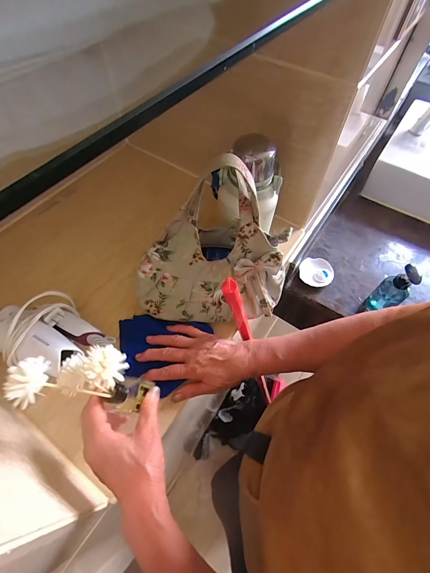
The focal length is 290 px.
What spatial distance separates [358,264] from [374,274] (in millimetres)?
48

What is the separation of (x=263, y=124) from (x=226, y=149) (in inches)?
4.46

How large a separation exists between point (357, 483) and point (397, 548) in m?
0.037

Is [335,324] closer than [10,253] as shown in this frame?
Yes

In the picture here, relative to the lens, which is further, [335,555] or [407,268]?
[407,268]

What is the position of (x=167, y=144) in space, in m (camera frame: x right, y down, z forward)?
(-0.103, -0.308, 0.625)

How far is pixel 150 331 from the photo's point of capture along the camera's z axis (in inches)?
18.77

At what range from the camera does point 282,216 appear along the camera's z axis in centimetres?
62.0

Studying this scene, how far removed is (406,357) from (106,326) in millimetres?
430

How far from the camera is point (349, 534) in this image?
0.168 meters

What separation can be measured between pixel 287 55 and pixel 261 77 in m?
0.050

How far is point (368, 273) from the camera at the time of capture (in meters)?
0.763

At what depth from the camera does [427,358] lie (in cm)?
21.7

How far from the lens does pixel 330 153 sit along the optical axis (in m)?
0.470

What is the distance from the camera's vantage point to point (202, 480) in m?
1.038

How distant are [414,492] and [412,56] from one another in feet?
2.278

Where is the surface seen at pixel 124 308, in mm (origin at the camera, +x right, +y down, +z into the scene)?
(-159, 38, 507)

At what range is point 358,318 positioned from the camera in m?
0.390

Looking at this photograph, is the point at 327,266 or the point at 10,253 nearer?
the point at 10,253

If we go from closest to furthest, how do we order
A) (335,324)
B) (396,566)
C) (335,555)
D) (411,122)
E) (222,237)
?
(396,566) → (335,555) → (335,324) → (222,237) → (411,122)

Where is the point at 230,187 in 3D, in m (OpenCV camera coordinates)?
(0.024, -0.156, 0.456)

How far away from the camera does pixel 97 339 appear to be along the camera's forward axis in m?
0.434

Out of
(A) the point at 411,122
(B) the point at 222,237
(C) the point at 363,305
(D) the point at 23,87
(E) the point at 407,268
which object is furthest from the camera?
(A) the point at 411,122
